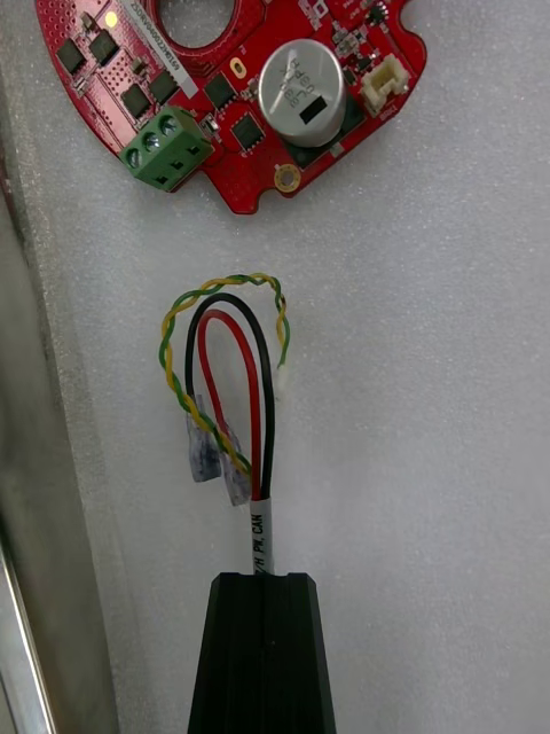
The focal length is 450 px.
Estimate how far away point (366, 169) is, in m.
0.107
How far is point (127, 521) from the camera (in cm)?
13.1
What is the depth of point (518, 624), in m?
0.129
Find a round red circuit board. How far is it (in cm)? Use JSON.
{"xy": [251, 34], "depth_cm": 9.6}
